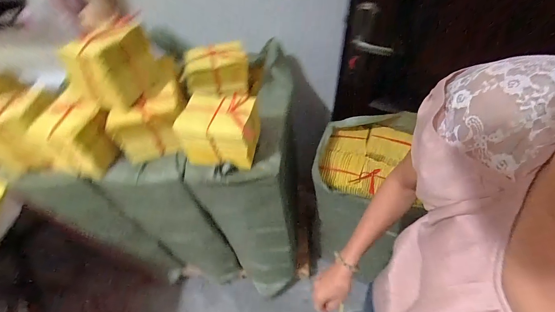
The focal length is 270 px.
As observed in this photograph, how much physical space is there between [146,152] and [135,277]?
30.15 inches

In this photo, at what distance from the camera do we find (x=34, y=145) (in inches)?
25.89

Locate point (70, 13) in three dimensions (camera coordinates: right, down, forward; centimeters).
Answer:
(-66.0, -45.4, 87.5)

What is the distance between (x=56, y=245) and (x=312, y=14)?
121.5 cm

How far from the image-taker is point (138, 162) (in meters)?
0.695

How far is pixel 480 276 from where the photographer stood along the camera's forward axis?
0.218 meters

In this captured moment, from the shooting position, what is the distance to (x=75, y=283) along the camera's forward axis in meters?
1.072

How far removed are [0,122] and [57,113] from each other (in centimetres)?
11.2

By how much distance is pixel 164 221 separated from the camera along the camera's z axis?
84.1cm

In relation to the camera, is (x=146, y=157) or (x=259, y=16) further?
(x=259, y=16)

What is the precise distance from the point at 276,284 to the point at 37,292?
89.1 centimetres

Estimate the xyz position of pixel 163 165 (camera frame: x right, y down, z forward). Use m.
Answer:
(-0.298, 0.025, 0.715)

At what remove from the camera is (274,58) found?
847 mm

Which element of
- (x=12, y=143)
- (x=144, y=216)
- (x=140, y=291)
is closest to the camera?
(x=12, y=143)

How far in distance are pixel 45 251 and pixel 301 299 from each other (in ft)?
3.347

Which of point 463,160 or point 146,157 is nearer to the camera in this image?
point 463,160

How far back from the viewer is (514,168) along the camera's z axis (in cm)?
20.6

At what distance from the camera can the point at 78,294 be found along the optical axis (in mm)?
1075

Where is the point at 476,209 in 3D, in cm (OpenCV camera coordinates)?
(16.4, 4.4, 22.7)

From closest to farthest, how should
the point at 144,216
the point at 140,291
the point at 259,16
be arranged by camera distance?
the point at 144,216 < the point at 259,16 < the point at 140,291

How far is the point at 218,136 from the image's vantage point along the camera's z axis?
23.11 inches

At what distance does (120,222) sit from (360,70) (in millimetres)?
869

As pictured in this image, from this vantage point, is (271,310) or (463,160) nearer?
(463,160)
